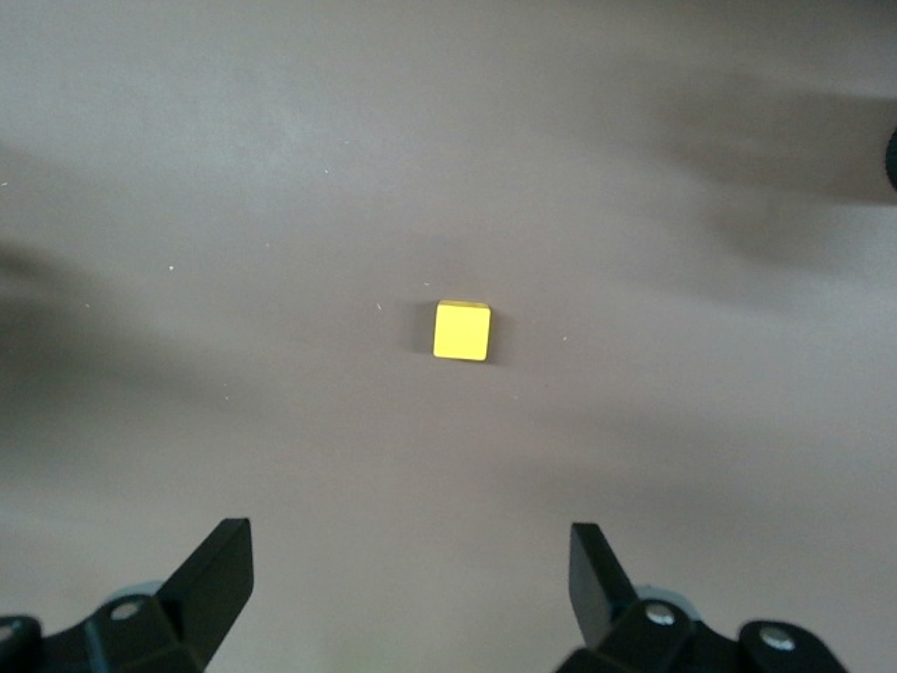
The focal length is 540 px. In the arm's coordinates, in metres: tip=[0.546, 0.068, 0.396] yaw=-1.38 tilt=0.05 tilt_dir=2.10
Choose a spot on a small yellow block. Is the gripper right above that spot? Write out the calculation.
Small yellow block: at (463, 321)
Where the gripper would land: (456, 351)
Gap right in the picture ≈ 0.006 m
Gap up in the picture ≈ 0.028 m
Picture right, in the arm's axes = (cos(yaw), sin(yaw)) = (cos(-1.38), sin(-1.38)) = (0.190, -0.982)
Picture up, in the arm's axes = (-sin(yaw), cos(yaw)) = (0.982, 0.190)
Move = gap right · picture right + gap up · picture up = 0.006 · (0.190, -0.982) + 0.028 · (0.982, 0.190) = (0.029, -0.001) m
Goal = tip + move = (0.546, 0.068) + (0.029, -0.001) = (0.575, 0.067) m
Distance to move = √(0.029² + (-0.001)²) = 0.029 m
Lined up (within 0.02 m)? 0.029 ≥ 0.02, so no
